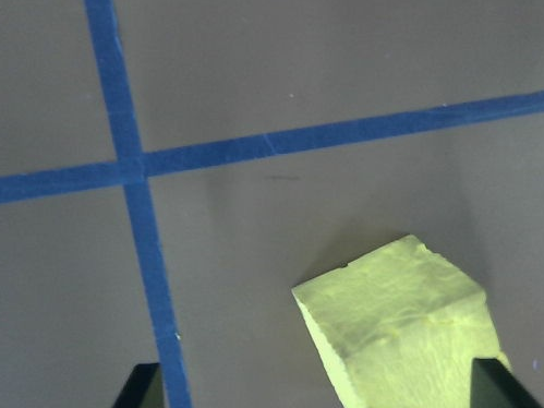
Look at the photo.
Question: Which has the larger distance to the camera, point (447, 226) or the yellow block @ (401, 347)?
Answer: Point (447, 226).

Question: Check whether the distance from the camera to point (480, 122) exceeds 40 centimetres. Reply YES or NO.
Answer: NO.

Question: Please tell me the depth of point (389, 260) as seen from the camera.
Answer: About 22.3 centimetres.

